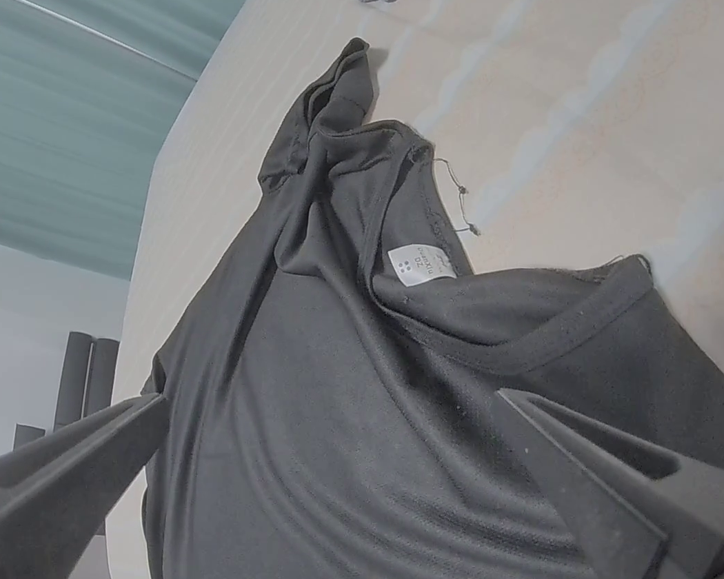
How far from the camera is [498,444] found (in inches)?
5.60

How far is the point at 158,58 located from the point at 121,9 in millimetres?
264

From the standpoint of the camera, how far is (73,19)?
876 mm

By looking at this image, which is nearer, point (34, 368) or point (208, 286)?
point (208, 286)

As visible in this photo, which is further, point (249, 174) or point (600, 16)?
point (249, 174)

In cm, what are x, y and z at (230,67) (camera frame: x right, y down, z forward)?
(-29.3, -49.6, 67.0)

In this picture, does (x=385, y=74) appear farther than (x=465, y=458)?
Yes

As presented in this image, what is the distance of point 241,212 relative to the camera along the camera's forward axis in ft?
1.272

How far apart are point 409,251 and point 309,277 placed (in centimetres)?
10.8

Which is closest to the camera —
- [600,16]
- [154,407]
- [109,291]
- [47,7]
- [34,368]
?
[154,407]

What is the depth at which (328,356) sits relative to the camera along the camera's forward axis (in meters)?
0.228

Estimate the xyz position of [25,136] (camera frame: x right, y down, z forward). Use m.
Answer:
(-1.662, -0.692, 1.190)

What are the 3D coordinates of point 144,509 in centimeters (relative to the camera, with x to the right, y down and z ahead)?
(-28.8, 31.9, 41.3)

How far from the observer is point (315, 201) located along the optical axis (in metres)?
0.257

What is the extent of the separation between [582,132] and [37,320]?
8.647ft

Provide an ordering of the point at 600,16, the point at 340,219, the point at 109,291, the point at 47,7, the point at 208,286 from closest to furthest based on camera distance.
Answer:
the point at 600,16 → the point at 340,219 → the point at 208,286 → the point at 47,7 → the point at 109,291

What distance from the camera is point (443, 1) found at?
210 millimetres

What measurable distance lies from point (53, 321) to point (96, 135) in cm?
125.6

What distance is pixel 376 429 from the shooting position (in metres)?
0.188

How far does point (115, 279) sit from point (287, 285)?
8.410ft

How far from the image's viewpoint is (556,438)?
0.076m

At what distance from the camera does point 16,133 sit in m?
1.154

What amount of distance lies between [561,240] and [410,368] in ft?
0.297
